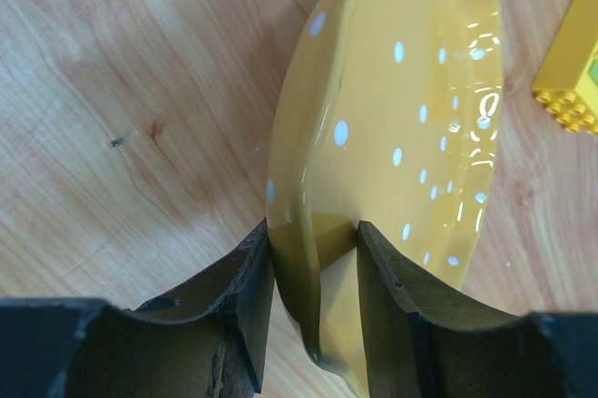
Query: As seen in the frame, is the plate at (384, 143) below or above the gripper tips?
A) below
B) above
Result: B)
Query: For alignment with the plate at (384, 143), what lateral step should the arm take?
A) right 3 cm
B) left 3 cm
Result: A)
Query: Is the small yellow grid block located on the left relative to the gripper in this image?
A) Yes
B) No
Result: B)
